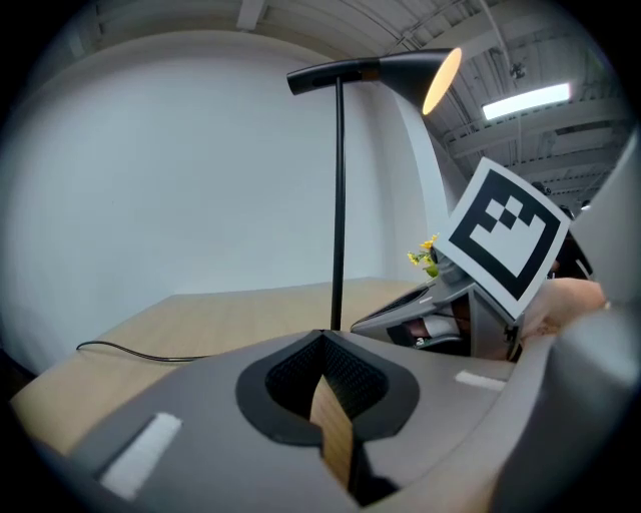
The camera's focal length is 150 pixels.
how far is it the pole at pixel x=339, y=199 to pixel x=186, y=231 62.5 centimeters
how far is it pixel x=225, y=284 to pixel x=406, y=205 115.5 centimeters
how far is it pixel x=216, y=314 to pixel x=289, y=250 40.6 centimeters
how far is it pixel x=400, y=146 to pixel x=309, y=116 71.6 centimeters
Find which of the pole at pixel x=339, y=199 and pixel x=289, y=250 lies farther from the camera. Pixel x=289, y=250
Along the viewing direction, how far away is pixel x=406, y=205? 95.2 centimeters
